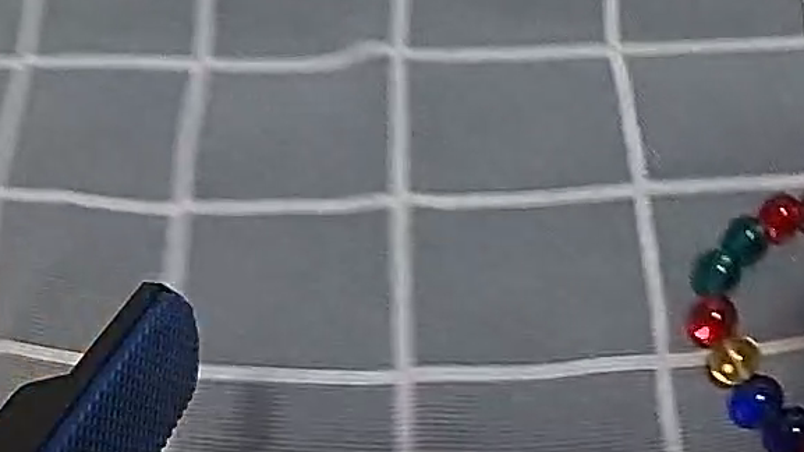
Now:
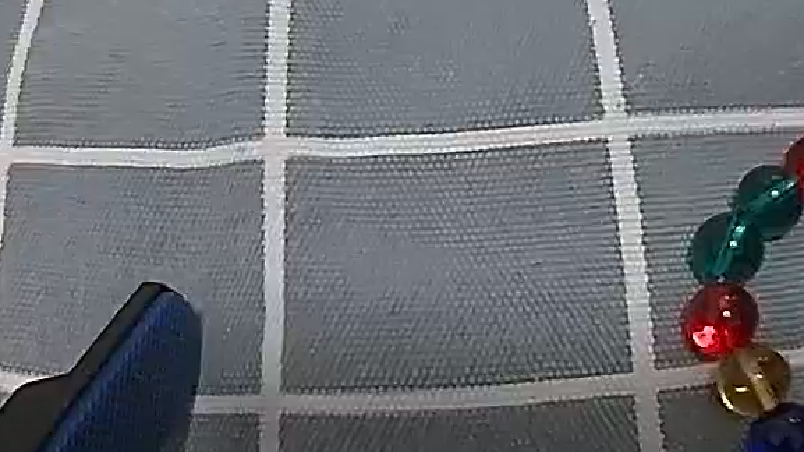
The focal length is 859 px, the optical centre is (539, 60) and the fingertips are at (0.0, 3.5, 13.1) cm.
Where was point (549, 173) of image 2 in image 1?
[593, 221]
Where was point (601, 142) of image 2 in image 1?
[630, 200]
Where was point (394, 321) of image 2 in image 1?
[486, 323]
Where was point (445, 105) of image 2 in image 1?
[518, 171]
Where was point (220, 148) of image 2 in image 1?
[357, 201]
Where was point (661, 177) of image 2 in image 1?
[672, 225]
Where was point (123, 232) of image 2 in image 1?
[281, 264]
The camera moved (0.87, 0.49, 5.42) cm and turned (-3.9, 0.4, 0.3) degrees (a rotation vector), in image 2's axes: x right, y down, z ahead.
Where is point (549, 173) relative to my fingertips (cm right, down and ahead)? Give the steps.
Same point in image 1: (593, 221)
Lens distortion: small
With the camera's turn undone = (593, 221) rotated by (3.9, -0.4, -0.3) degrees = (587, 161)
Disparity in x = 587 - 549 = 38 px
Pixels from centre = 587 - 539 = 48 px
Depth = (focal length * move right - pixels from centre * move ahead) / disparity = (859 * 0.87 - 48 * 5.42) / 38 = (747.33 - 260.16) / 38 = 487.17 / 38 = 12.8 cm
Right of the camera = (x - centre x) * depth / focal length = (549 - 539) * 12.8 / 859 = 0.1 cm
Down from the camera = (y - centre y) * depth / focal length = (173 - 60) * 12.8 / 859 = 1.7 cm
Offset = (right, down, depth) - fingertips = (0.1, 1.7, 12.8) - (0.0, 3.5, 13.1) = (0.1, -1.8, -0.3) cm
Between the fingers? maybe
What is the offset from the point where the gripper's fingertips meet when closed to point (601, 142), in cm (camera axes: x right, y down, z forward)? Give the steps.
Same point in image 1: (630, 200)
Lens distortion: too large to triangulate
Estimated depth ≈ 12.3 cm
Right of the camera = (x - centre x) * depth / focal length = (601 - 539) * 12.3 / 859 = 0.9 cm
Down from the camera = (y - centre y) * depth / focal length = (142 - 60) * 12.3 / 859 = 1.2 cm
Offset = (right, down, depth) - fingertips = (0.9, 1.2, 12.3) - (0.0, 3.5, 13.1) = (0.9, -2.3, -0.8) cm
Between the fingers? no
